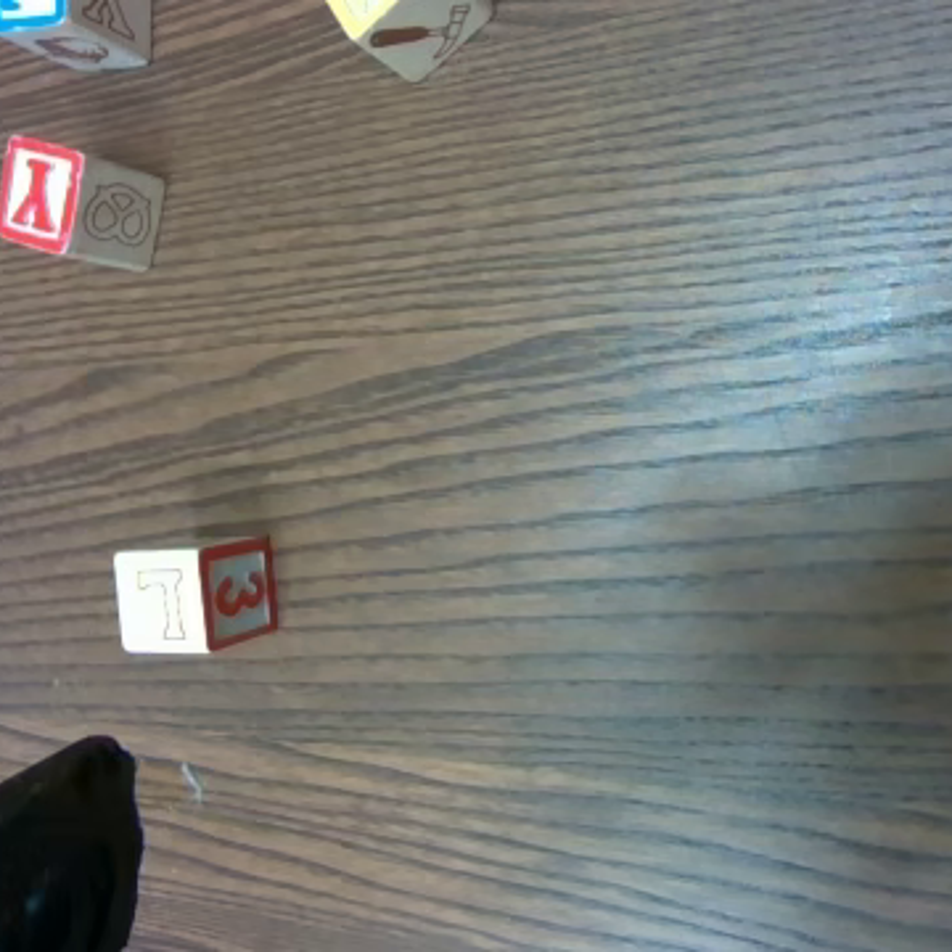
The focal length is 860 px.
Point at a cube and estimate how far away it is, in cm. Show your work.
Pixel: (199, 593)
Opposite edges: (192, 547), (202, 652)
Apparent size = √((202 - 192)² + (652 - 547)²) = 105 px
Physical size ≈ 2.9 cm
Distance from the camera = focal length × physical size / apparent size = 860 × 2.9 / 105 = 23.8 cm
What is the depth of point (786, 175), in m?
0.207
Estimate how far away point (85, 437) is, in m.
0.285
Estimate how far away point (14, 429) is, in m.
0.296
